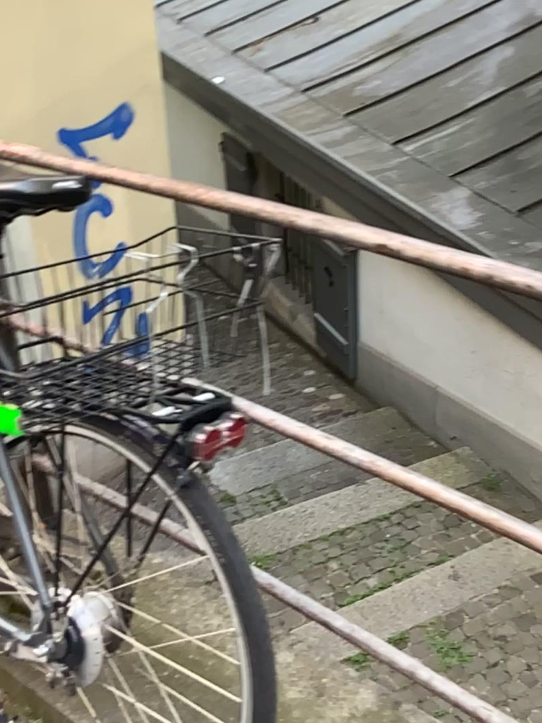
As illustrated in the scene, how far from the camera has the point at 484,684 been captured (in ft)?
13.6

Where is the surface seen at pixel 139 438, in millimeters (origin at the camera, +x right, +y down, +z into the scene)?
(-185, 106, 1562)

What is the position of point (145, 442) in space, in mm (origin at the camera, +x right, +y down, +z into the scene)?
(-176, 113, 1555)

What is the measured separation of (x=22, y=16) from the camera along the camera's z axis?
4450mm

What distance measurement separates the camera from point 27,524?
1958 millimetres

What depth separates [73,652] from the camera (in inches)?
68.9

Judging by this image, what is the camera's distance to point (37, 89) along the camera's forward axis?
4630mm

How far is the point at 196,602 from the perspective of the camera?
2.17 m

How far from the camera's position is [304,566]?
4804 millimetres

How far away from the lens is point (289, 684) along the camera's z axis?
1984 mm

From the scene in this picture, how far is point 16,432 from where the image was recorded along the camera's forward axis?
1.56 meters

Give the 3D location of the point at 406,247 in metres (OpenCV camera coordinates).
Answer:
(0.16, -0.13, 1.25)
